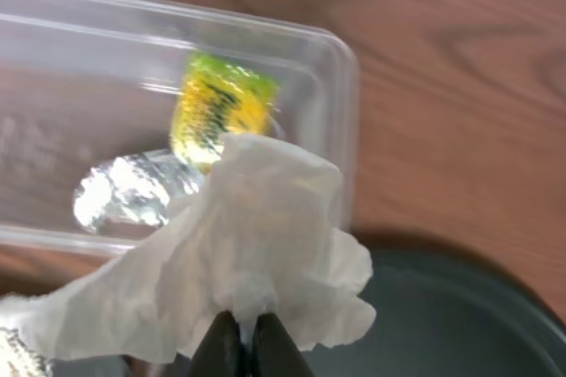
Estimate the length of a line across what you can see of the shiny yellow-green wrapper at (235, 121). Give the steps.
Real span ≈ 6.6 cm
Endpoints: (176, 105), (270, 131)
Span in pixels = √((270 − 176)² + (131 − 105)²) = 98 px
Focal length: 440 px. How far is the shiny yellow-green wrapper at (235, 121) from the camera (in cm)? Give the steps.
Distance = focal length × real span ÷ span in pixels = 440 × 6.6 ÷ 98 = 29.6 cm
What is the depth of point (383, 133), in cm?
33.9
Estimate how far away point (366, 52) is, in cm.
35.0
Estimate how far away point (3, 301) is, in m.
0.271
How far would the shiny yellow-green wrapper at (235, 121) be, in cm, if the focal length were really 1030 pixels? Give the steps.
Distance = focal length × real span ÷ span in pixels = 1030 × 6.6 ÷ 98 = 69.4 cm
